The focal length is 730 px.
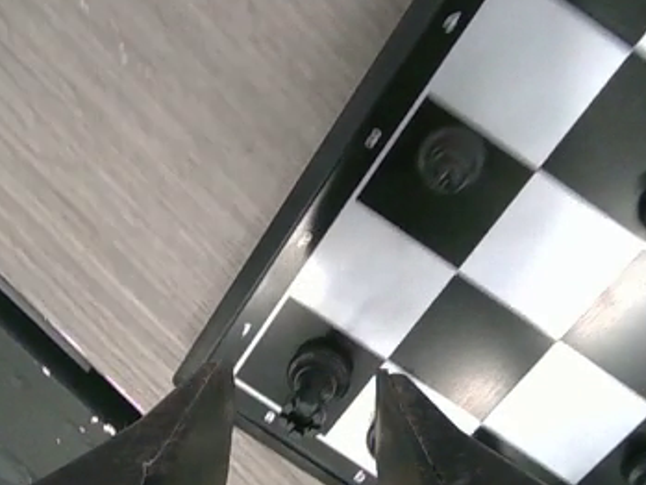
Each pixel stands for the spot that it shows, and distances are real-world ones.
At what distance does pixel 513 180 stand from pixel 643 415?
2.80 inches

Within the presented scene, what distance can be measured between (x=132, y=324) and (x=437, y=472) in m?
0.155

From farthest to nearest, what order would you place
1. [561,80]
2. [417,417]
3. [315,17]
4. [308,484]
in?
[308,484]
[315,17]
[561,80]
[417,417]

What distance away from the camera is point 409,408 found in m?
0.115

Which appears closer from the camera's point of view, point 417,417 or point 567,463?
point 417,417

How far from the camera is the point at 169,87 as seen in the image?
19.9 centimetres

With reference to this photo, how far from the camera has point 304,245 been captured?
188 millimetres

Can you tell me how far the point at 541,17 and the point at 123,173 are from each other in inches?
4.67

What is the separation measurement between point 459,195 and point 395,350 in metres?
0.045

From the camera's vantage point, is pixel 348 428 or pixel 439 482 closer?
pixel 439 482

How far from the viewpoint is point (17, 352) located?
0.771ft

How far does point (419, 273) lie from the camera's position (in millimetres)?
185

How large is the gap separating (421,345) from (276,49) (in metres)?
0.086

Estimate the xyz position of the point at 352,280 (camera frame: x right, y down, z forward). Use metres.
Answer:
(0.008, 0.010, 0.189)

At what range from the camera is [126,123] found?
0.204 m

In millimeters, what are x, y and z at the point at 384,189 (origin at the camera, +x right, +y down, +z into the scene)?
(15, -13, 180)

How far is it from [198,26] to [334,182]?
55 mm

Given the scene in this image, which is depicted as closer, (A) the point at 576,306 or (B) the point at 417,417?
(B) the point at 417,417

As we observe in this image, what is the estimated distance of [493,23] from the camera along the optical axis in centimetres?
16.4

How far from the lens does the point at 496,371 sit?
0.189 metres

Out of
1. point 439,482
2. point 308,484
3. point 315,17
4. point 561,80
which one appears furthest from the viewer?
point 308,484

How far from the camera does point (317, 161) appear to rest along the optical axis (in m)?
0.182

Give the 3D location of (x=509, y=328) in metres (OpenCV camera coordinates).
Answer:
(0.048, 0.022, 0.184)
